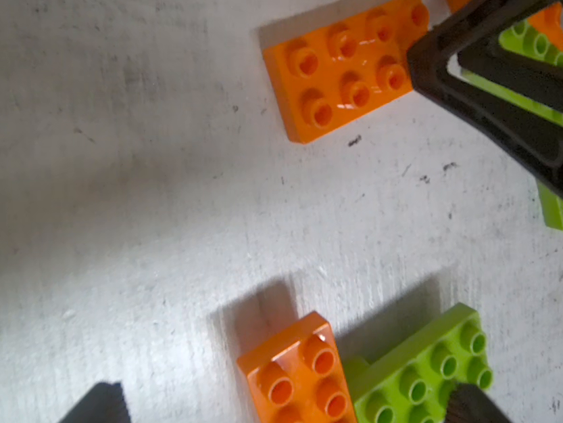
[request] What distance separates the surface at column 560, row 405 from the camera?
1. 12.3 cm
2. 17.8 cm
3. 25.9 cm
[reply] 3.
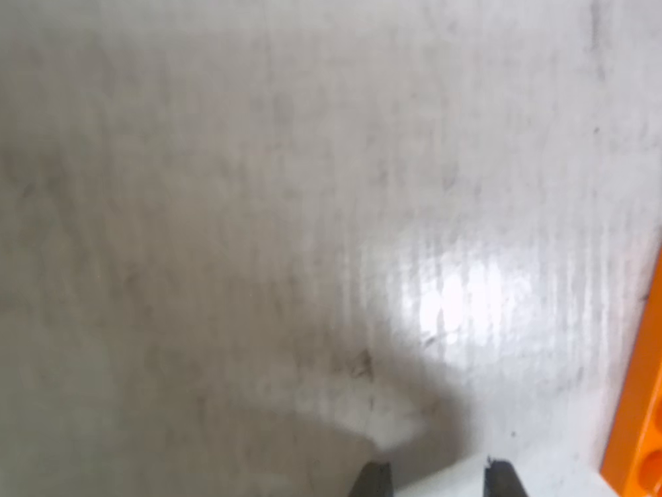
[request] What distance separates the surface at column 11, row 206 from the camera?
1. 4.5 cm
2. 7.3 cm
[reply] 2.
